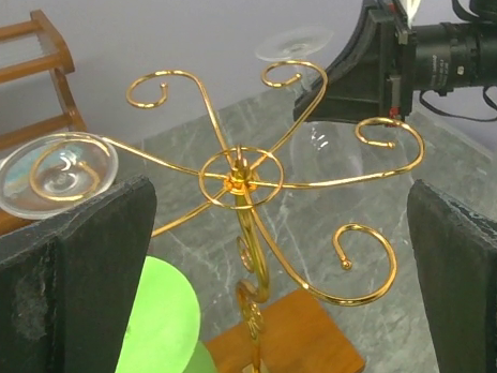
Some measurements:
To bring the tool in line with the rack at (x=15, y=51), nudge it left.
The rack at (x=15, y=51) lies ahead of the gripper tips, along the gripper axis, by 28 centimeters.
